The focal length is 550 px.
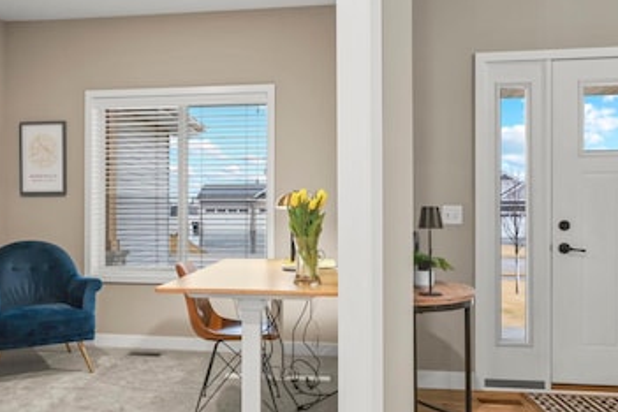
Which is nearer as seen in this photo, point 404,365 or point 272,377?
point 404,365

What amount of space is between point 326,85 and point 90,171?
211cm

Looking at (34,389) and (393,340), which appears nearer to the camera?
(393,340)

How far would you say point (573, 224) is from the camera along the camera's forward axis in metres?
3.77

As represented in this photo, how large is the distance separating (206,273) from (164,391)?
1121 mm

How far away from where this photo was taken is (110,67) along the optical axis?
4.57 meters

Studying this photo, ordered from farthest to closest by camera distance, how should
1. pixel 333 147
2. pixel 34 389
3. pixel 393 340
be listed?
1. pixel 333 147
2. pixel 34 389
3. pixel 393 340

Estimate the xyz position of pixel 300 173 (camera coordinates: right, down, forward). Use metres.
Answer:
(-0.09, -0.26, 4.45)

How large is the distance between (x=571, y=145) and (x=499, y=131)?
0.46 m

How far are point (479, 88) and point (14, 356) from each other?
3.97m

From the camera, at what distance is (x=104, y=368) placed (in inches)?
151

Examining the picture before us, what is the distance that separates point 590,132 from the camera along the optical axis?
3.78 metres

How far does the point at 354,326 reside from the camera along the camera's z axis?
189 centimetres

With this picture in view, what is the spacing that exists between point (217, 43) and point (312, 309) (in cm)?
231

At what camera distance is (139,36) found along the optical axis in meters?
4.55

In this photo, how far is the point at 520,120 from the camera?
151 inches

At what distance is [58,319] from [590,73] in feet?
12.7

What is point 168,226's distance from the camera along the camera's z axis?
15.2 feet

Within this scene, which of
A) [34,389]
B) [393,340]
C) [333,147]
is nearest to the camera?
[393,340]

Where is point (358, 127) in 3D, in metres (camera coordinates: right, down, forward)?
(0.16, -0.26, 1.89)

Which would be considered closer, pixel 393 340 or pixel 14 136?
pixel 393 340

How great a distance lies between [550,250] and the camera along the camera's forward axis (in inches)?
148

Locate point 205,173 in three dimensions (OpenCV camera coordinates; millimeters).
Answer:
(-896, -275, 4617)
